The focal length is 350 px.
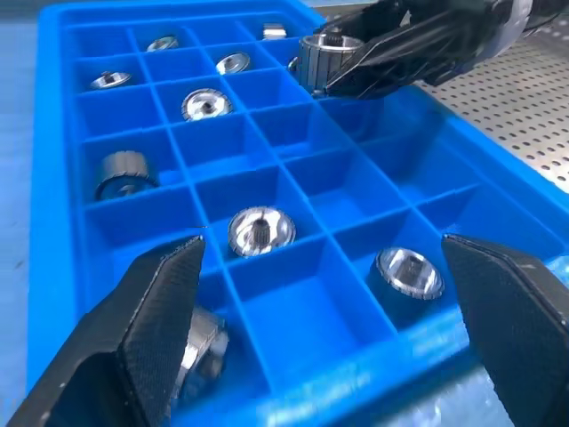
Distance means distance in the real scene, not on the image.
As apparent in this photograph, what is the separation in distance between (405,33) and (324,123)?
3.51 inches

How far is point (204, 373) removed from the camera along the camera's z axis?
145mm

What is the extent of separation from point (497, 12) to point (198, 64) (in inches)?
8.93

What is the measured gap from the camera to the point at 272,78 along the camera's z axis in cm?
28.6

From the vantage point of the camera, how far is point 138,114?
257 mm

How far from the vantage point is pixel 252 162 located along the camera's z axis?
0.248 m

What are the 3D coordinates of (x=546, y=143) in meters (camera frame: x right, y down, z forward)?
(0.253, -0.068, 0.329)

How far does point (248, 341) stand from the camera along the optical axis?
0.137m

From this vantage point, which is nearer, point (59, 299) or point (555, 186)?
point (59, 299)

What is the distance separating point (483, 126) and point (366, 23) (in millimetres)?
198

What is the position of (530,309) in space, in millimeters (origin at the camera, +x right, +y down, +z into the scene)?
(49, 19, 68)

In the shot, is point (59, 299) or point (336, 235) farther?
point (336, 235)

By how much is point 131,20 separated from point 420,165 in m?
0.281

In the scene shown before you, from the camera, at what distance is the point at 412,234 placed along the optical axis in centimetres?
19.6

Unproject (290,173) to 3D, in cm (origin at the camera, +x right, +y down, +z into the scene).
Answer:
(0.5, -2.5, 21.6)

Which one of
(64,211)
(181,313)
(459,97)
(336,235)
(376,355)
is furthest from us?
(459,97)

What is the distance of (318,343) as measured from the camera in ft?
0.556

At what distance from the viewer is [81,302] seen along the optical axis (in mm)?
123

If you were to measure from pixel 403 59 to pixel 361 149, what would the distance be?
0.064 metres

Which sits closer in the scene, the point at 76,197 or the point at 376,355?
the point at 376,355

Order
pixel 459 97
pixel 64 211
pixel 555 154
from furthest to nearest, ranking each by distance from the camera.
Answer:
1. pixel 459 97
2. pixel 555 154
3. pixel 64 211

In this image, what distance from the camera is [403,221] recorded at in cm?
19.7

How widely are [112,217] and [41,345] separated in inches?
3.22
